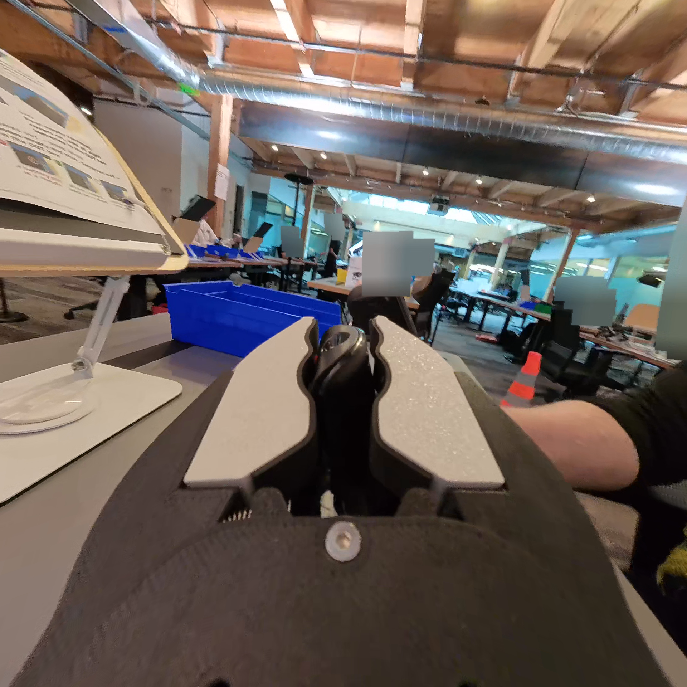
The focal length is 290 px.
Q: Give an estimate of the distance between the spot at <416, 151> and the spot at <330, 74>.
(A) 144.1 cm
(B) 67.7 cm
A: A
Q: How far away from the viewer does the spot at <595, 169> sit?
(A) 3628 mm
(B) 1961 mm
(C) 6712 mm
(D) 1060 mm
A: A
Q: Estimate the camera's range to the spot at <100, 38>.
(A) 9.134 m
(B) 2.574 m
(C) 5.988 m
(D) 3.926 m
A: D
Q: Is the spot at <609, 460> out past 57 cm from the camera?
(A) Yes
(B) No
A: B
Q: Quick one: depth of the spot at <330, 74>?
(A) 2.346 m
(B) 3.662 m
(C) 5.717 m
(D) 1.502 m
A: B
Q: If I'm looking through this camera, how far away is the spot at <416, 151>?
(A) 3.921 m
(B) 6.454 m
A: A
